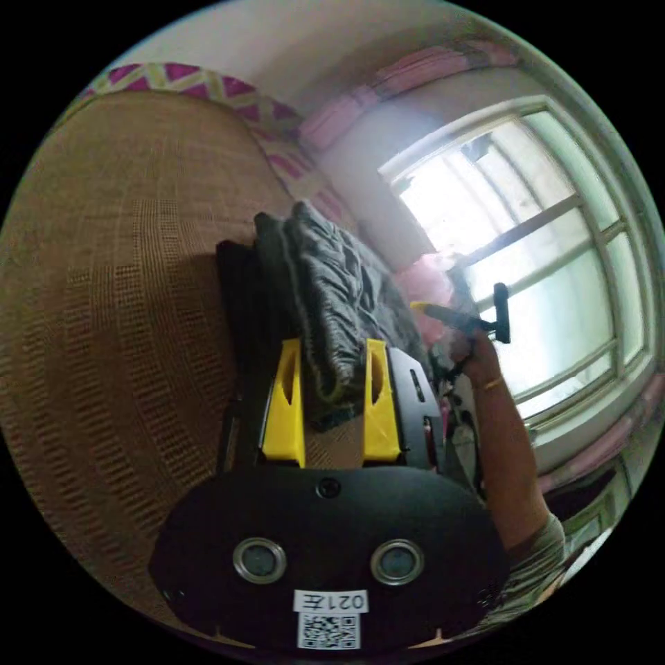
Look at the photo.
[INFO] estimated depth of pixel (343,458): 11.5 inches
